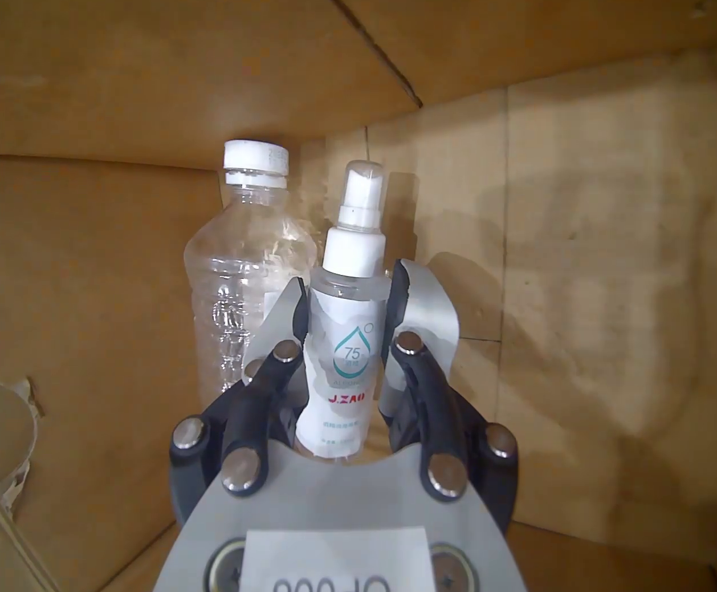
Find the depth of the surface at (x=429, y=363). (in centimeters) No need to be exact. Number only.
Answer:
8
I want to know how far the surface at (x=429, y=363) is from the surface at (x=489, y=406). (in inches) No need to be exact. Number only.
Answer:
3
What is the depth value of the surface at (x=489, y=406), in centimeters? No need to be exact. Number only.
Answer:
13
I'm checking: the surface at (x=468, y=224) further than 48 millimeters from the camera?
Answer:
yes
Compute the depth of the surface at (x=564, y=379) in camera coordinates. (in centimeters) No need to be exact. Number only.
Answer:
12
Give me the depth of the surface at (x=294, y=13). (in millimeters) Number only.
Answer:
58
